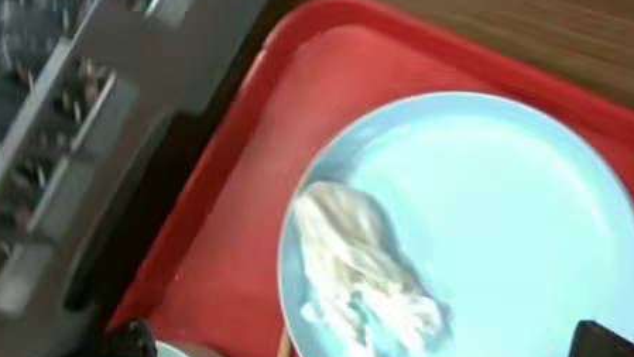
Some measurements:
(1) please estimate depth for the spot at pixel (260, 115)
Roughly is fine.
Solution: Estimated at 30 centimetres.
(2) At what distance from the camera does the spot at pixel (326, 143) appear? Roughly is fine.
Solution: Roughly 28 centimetres from the viewpoint.
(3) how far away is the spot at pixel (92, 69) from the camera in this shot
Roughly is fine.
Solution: Depth: 24 centimetres.
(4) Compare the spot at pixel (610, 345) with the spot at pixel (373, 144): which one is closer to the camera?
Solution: The spot at pixel (610, 345) is closer to the camera.
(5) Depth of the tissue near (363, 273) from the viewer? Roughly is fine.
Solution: That's 25 centimetres.
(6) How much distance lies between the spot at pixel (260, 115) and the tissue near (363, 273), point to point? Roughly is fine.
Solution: Around 12 centimetres.
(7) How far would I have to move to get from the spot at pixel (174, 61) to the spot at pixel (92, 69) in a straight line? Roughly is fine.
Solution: My estimate is 5 centimetres.
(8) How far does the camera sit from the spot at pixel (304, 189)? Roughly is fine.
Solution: I'd estimate 26 centimetres.
